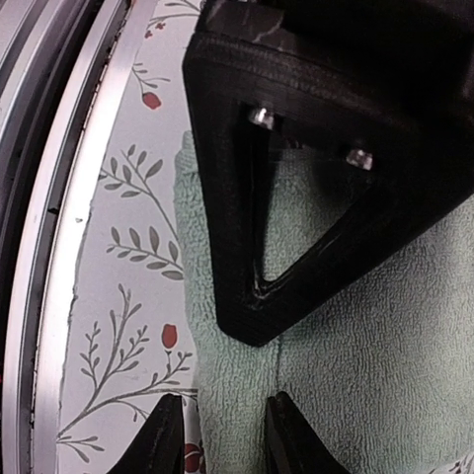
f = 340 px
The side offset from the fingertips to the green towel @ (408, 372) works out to 6.9cm to the right.
